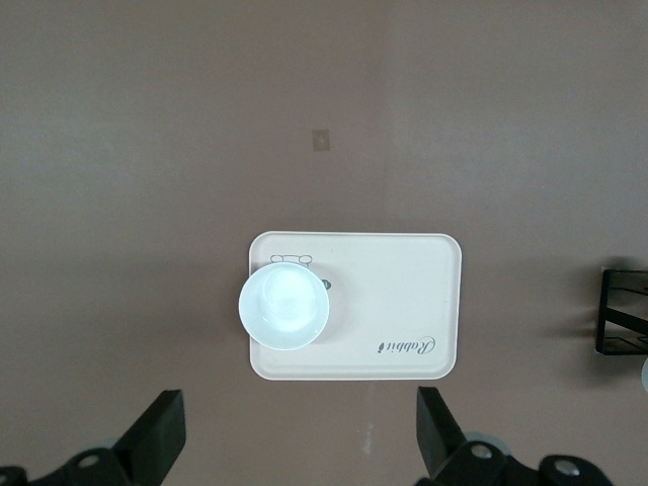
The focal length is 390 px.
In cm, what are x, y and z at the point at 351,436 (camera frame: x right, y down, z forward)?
(3.8, 29.1, 60.0)

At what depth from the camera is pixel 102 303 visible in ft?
1.850

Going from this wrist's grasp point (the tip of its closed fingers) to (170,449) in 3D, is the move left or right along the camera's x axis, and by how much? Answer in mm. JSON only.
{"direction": "left", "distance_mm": 45}

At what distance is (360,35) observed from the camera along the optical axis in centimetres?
53.7

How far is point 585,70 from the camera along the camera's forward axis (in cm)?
55.4

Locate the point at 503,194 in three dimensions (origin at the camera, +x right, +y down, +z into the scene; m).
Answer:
(0.257, -0.077, 0.569)

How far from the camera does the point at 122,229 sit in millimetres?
554

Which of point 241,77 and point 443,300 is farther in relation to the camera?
point 443,300

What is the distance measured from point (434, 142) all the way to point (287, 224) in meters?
0.241

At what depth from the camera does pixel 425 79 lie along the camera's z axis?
547 millimetres

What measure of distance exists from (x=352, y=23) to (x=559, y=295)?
496 mm

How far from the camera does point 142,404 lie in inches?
22.91

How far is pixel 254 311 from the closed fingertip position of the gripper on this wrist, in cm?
38.8

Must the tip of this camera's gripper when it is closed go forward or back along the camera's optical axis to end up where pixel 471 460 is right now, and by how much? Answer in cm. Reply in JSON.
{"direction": "back", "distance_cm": 6.3}

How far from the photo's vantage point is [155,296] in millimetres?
566

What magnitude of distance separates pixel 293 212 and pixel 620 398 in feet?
1.920

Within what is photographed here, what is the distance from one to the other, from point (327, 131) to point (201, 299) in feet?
0.986

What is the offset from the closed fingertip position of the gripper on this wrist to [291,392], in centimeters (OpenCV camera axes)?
(-4.4, 15.6, 42.5)

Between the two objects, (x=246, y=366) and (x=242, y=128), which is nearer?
(x=242, y=128)

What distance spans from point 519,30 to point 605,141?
0.203 meters

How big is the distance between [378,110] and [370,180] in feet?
0.320

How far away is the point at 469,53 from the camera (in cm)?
54.5

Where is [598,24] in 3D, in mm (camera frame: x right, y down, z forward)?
(381, -313, 547)

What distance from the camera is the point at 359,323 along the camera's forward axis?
1.904 ft

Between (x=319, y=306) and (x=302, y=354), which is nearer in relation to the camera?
(x=319, y=306)
